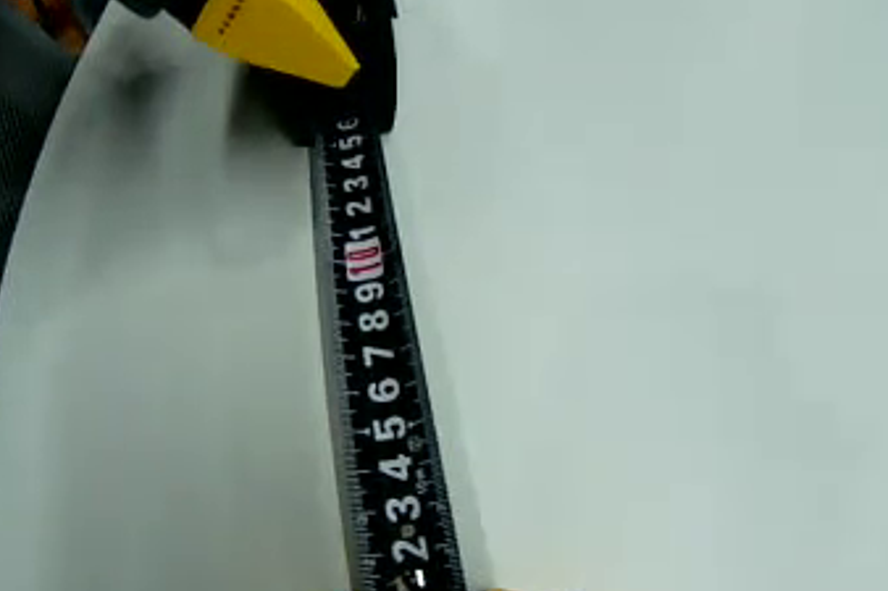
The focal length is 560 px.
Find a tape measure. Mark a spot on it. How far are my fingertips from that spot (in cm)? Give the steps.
Where the fingertips would meet: pixel (443, 586), depth ≈ 12.5 cm
Tape measure: pixel (398, 513), depth ≈ 12.2 cm
Ahead = object depth - fingertip depth = 12.2 - 12.5 = -0.3 cm
Right of the fingertips ≈ -1.1 cm
Down from the fingertips ≈ -2.1 cm
Total distance = sqrt(ahead^2 + right^2 + down^2) = sqrt((-0.3)^2 + (-1.1)^2 + (-2.1)^2) = 2.4 cm
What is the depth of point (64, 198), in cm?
19.7
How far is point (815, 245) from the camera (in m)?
0.169
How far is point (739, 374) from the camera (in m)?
0.150
